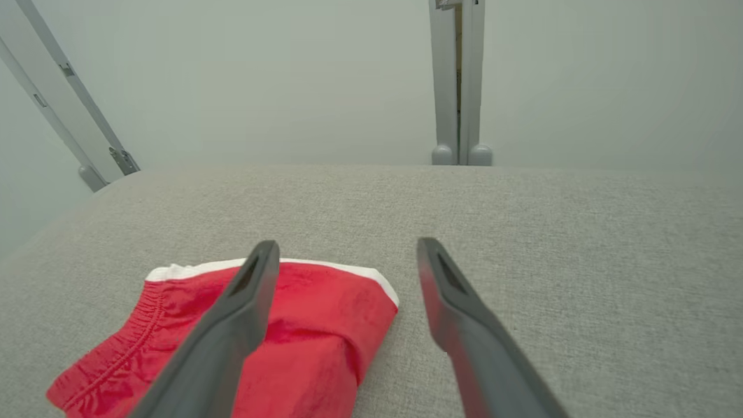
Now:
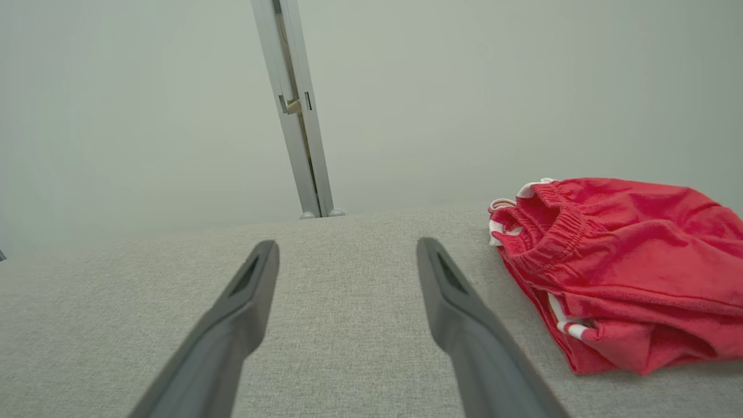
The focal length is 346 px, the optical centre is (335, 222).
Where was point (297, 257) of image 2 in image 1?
[473, 238]
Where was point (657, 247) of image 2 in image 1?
out of view
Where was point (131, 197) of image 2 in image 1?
[245, 110]
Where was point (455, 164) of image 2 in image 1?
[685, 97]
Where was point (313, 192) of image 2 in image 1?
[454, 119]
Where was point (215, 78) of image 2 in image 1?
out of view
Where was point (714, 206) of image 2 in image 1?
out of view
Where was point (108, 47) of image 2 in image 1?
out of view
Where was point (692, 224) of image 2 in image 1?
out of view
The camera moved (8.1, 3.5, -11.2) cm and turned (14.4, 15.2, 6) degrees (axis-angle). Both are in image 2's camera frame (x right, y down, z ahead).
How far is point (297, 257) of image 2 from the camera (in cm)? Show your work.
In image 1: (473, 238)
Lens distortion: small
Without the rotation = (473, 238) rotated by (-14.4, -15.2, -6) degrees = (383, 315)
Shift in x = 383 - 297 = 86 px
Pixels from centre = 383 - 335 = 48 px
Depth = (focal length * move right - pixels from centre * move ahead) / shift = (346 * 8.1 - 48 * (-11.2)) / 86 = (2802.6 - (-537.6)) / 86 = 3340.2 / 86 = 38.8 cm
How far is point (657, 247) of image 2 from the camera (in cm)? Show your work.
In image 1: out of view, so can't triangulate
Depth: about 22.4 cm
